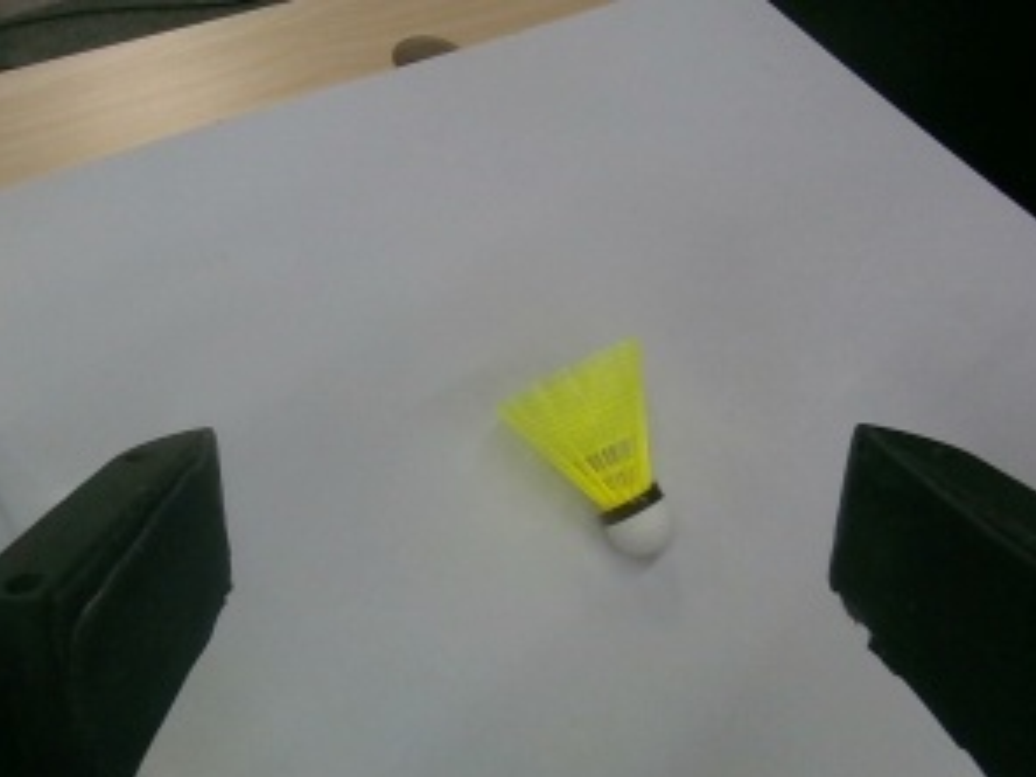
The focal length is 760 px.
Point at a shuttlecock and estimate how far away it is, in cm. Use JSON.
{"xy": [575, 414], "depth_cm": 28.5}
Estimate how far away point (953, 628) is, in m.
0.074
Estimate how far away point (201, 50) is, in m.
0.440
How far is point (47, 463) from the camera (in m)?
0.285
